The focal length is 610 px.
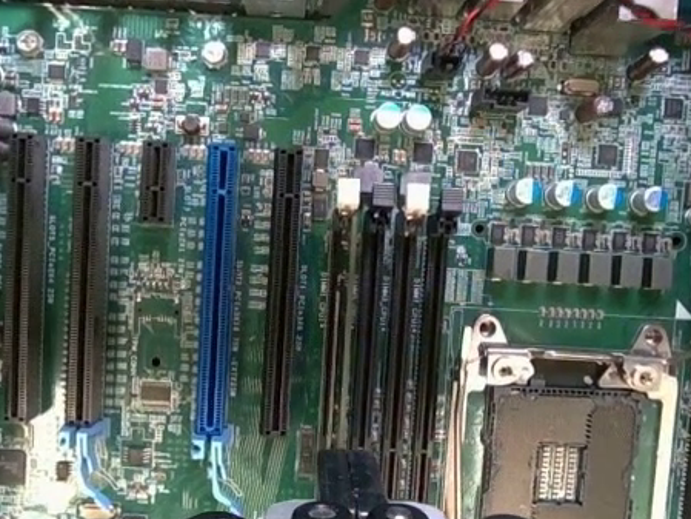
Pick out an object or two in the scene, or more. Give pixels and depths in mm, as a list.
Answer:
- square metal CPU socket [568, 442]: 202 mm

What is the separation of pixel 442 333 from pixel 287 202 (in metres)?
0.07

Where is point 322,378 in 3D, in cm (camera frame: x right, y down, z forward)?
(-0.8, 3.8, 19.3)

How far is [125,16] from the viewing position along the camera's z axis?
0.19 m

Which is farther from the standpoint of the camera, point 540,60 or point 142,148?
point 540,60

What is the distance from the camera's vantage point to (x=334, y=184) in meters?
0.20

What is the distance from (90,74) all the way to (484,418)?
16.8 centimetres

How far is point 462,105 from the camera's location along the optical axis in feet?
0.66

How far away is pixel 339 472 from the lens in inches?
5.42

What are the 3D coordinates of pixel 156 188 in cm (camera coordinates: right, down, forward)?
(-5.8, -2.2, 18.2)

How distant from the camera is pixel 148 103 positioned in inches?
7.45

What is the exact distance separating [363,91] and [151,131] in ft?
0.22

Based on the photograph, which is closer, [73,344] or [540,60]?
[73,344]

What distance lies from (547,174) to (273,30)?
0.325 feet

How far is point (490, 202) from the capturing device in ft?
0.66

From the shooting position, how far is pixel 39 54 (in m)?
0.18

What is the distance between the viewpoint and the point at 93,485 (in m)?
0.18

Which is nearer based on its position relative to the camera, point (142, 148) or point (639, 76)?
point (142, 148)
